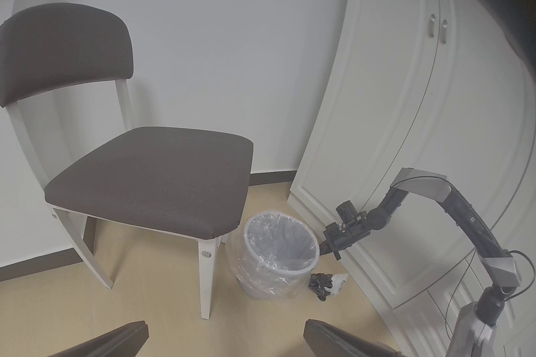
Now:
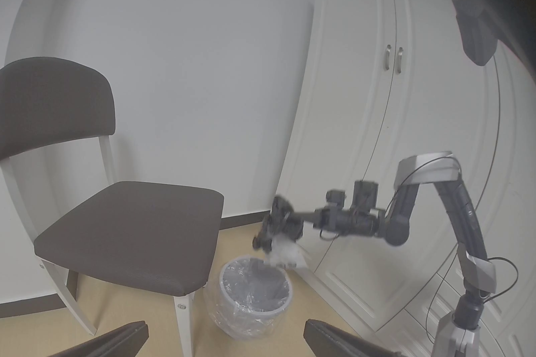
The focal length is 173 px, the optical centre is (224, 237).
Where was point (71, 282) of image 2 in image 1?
[88, 237]
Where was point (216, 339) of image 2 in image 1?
[234, 296]
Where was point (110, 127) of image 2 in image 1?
[127, 70]
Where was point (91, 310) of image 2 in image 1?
[108, 266]
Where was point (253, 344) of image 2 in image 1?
[271, 305]
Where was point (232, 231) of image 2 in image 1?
[257, 188]
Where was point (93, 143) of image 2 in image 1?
[109, 87]
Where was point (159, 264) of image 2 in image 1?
[183, 203]
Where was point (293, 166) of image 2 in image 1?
[327, 121]
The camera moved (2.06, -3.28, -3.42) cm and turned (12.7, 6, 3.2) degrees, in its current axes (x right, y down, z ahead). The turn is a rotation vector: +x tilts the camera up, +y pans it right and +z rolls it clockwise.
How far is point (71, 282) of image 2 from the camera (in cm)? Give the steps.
In image 1: (88, 237)
Lens distortion: too large to triangulate
Depth by eye: about 56.6 cm
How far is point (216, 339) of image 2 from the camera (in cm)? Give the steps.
In image 1: (234, 296)
Lens distortion: too large to triangulate
Depth by eye: about 56.8 cm
